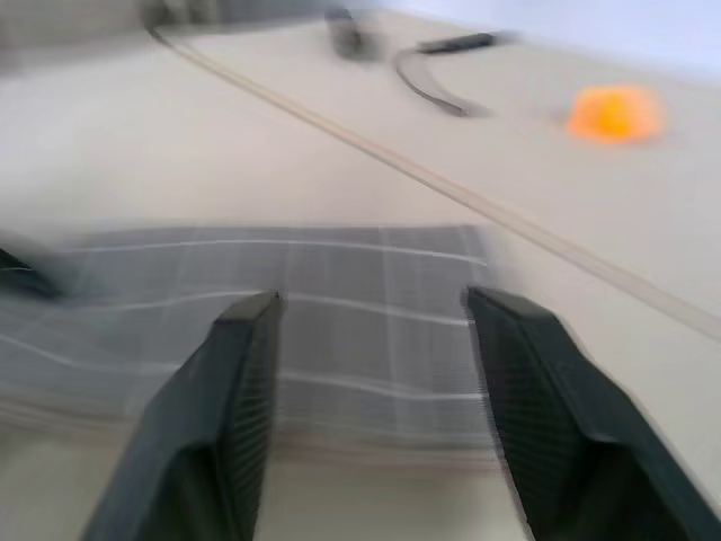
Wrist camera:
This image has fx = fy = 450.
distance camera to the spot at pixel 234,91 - 40.7 cm
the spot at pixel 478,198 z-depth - 25.2 cm
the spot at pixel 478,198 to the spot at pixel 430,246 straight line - 6.3 cm
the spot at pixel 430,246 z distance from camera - 20.8 cm
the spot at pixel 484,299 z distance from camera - 8.8 cm
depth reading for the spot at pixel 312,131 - 33.6 cm
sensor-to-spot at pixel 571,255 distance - 21.0 cm
